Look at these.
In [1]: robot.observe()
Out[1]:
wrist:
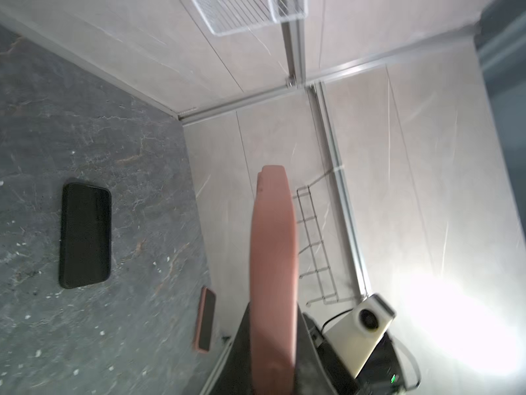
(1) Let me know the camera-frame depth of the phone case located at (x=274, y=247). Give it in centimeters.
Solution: 5.7 cm.
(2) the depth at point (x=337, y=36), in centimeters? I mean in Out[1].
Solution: 53.4 cm.
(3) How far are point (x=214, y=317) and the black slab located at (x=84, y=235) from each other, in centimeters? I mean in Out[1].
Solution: 46.7 cm.
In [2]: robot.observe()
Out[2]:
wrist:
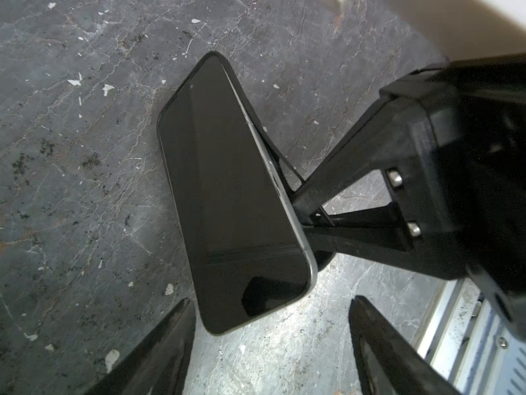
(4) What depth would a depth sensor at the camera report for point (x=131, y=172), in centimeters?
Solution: 18.8 cm.
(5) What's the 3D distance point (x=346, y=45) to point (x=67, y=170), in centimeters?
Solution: 31.7 cm.
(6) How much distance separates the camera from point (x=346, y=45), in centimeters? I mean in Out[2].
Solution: 26.8 cm.
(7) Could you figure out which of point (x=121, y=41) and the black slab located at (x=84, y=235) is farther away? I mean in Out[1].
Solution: Point (x=121, y=41).
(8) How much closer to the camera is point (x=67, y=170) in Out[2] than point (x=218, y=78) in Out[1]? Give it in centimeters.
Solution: 43.2 cm.
